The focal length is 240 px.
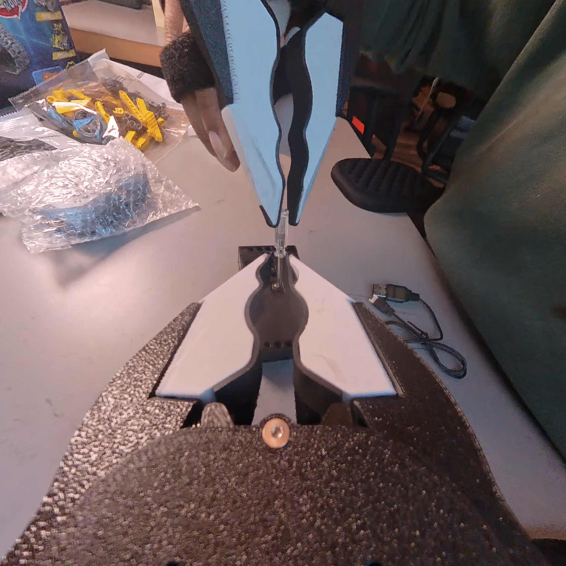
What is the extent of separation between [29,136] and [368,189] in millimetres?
429

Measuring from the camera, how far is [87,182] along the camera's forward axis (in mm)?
216

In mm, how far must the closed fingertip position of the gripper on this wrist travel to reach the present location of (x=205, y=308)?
71

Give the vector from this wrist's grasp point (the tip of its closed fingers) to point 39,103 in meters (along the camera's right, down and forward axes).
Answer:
(-0.302, -0.209, 0.142)

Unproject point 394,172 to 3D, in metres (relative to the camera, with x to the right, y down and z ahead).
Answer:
(0.183, -0.182, 0.390)

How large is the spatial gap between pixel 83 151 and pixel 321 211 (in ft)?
0.879

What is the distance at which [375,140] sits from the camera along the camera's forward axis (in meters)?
1.612

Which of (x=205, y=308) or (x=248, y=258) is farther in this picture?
(x=248, y=258)

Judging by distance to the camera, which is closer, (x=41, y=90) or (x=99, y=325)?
(x=99, y=325)

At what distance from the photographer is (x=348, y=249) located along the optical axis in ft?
0.923

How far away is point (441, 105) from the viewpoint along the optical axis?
126.8 cm

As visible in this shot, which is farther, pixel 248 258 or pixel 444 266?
pixel 444 266

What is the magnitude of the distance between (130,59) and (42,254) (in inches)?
18.65

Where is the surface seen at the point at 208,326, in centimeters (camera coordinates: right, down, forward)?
(-2.7, 1.6, 8.5)

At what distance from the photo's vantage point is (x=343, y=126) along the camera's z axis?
527 millimetres

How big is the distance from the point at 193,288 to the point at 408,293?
0.688ft

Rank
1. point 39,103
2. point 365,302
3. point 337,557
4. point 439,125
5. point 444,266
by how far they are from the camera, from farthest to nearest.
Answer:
1. point 439,125
2. point 39,103
3. point 444,266
4. point 365,302
5. point 337,557

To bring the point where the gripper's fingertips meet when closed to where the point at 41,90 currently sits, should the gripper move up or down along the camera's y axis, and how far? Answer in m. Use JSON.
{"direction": "up", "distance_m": 0.233}

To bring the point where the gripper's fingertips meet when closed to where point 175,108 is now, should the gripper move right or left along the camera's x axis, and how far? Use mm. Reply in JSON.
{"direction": "left", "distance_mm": 179}

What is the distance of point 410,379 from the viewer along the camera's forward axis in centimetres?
6.8

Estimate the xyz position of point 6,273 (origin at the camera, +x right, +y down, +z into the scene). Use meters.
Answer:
(-0.225, -0.008, 0.193)

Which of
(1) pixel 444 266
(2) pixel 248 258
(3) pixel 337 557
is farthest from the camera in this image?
(1) pixel 444 266

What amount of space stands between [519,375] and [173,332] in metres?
0.260

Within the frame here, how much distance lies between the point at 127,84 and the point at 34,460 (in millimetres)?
472

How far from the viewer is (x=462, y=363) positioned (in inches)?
8.08

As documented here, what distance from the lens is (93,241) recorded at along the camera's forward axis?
227 millimetres

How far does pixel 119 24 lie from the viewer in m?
0.486
